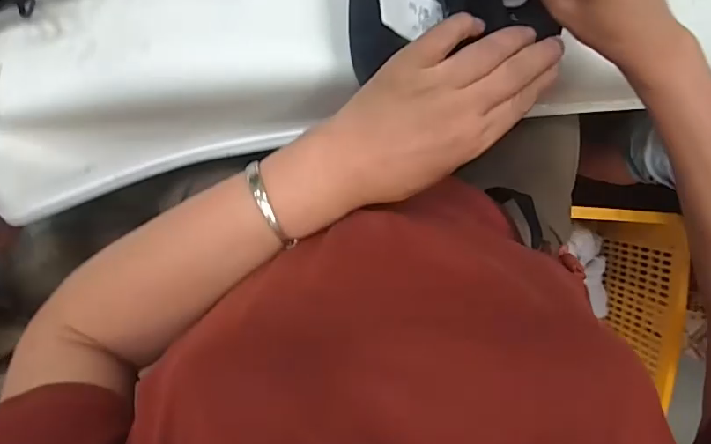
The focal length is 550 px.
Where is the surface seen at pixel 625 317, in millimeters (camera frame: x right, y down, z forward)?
(606, 206, 1096)

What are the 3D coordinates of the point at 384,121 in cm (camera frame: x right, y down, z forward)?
(1.8, -6.0, 32.3)

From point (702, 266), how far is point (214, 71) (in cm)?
38.9

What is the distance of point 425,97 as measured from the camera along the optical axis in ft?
1.02

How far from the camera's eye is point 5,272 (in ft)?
3.97

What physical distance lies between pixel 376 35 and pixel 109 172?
25.1 centimetres

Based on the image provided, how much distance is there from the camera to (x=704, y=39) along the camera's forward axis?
0.42m

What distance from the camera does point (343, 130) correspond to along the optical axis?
12.91 inches

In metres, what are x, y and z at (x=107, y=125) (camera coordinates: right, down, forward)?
(-0.202, -0.081, 0.408)

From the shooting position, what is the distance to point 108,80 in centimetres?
39.1

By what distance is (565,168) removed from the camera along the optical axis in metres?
0.58

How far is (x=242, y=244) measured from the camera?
323 mm

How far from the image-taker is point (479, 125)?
0.31 meters

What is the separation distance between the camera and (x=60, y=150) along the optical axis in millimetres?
410
